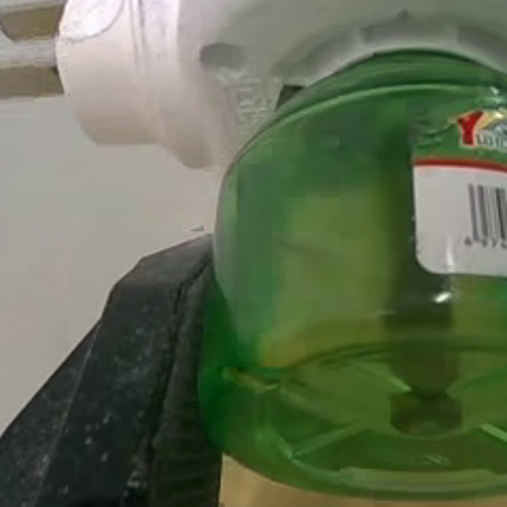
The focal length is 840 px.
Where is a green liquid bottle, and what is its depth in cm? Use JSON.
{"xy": [431, 329], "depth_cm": 6.1}
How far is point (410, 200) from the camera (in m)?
0.065
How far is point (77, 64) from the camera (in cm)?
10.2
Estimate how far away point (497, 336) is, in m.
0.061
